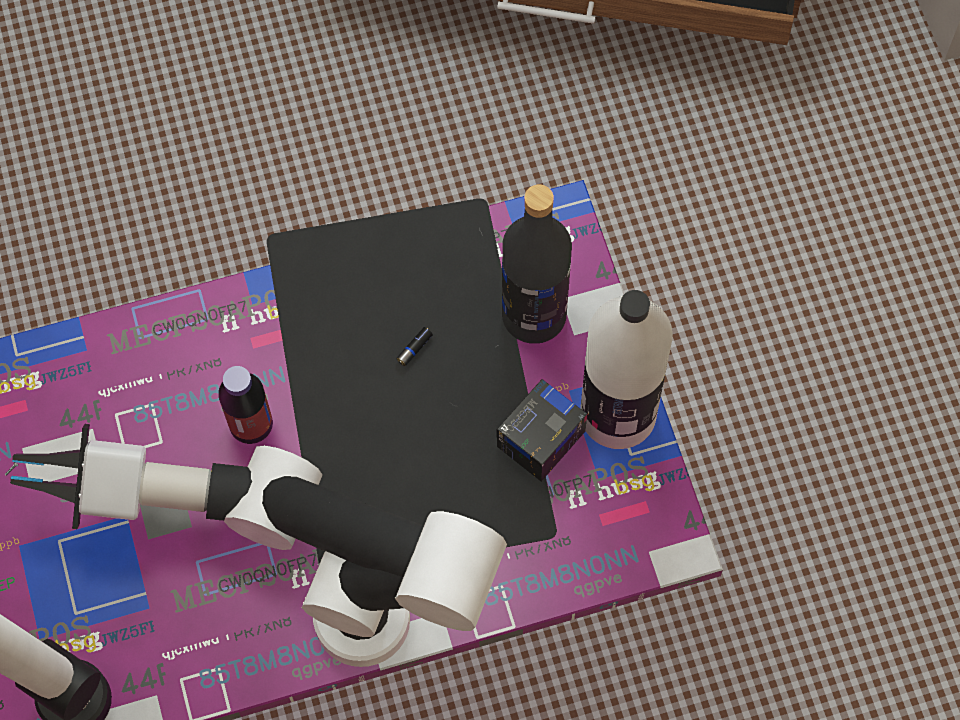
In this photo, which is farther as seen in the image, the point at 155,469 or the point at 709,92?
the point at 709,92

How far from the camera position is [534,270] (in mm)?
2187

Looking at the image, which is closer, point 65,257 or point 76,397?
point 76,397

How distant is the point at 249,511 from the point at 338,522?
16.3cm

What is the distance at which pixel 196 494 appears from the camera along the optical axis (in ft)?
7.178

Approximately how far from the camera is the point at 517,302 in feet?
7.451

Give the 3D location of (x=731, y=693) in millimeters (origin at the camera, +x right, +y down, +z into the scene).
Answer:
(367, 486, 2953)

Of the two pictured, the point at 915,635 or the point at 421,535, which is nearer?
the point at 421,535

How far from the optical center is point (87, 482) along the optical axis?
217.9 centimetres

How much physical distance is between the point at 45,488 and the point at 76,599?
142 mm

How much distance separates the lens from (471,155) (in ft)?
10.805

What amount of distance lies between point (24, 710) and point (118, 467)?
28.8 centimetres

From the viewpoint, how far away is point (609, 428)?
2260 mm

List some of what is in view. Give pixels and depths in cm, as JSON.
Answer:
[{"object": "bottle", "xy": [245, 405], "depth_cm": 222.5}]

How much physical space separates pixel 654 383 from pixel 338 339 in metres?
0.414

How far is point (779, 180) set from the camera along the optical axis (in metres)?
3.271

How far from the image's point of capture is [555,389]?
2280 millimetres

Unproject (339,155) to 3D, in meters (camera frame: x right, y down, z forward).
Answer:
(-0.228, -0.333, 3.295)
